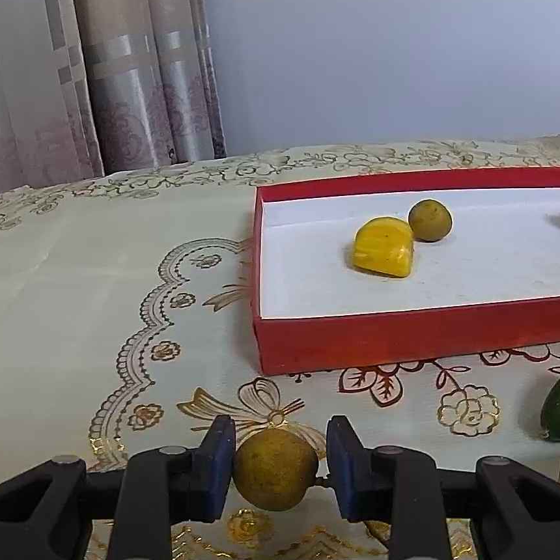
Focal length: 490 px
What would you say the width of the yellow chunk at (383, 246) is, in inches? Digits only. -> 1.5
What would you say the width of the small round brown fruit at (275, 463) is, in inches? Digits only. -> 0.9
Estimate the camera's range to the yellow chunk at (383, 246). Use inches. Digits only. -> 11.8
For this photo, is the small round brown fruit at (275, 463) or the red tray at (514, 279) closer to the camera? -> small round brown fruit
